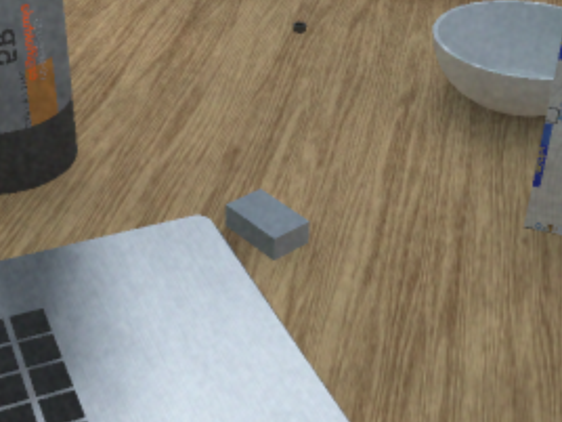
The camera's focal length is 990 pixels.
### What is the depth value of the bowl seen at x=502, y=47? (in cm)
Roughly 69.9 centimeters.

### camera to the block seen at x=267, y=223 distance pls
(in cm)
Its depth is about 51.8 centimeters.

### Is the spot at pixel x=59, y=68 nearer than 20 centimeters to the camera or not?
no

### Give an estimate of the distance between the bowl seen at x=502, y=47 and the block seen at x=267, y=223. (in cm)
Roughly 27.0 centimeters in a straight line.

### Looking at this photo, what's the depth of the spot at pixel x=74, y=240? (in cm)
Roughly 52.4 centimeters from the viewpoint.

